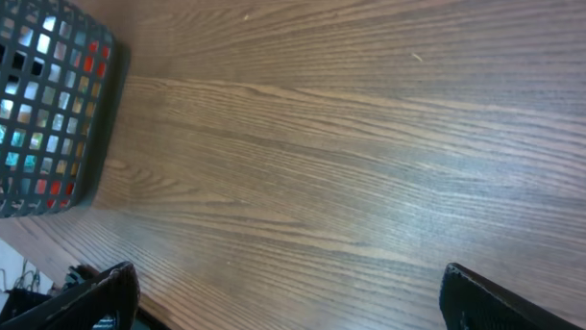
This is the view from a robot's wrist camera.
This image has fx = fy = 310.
> how far the surface at (204, 227) from the basket at (41, 100)
12.6 inches.
> how far the surface at (182, 161) from the surface at (224, 154)
3.4 inches.
> how far the surface at (279, 15) from the surface at (132, 93)
12.7 inches.
> how far the surface at (87, 221) from the surface at (260, 114)
16.4 inches.
